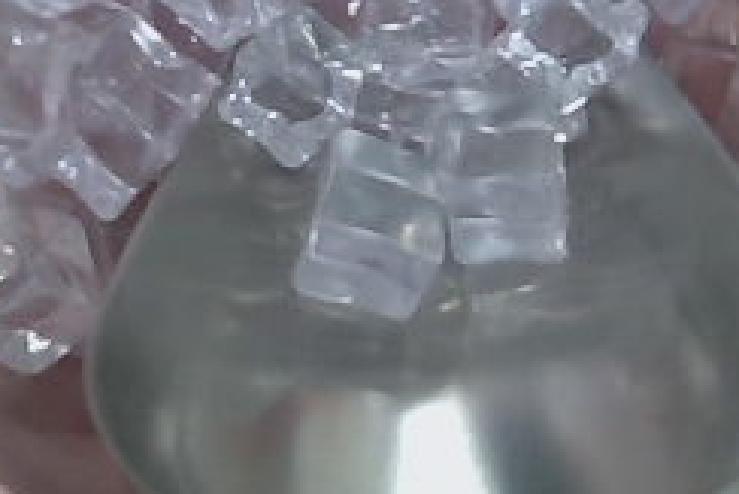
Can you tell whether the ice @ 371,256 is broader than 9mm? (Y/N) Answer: Y
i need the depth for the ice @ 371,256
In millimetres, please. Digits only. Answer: 194
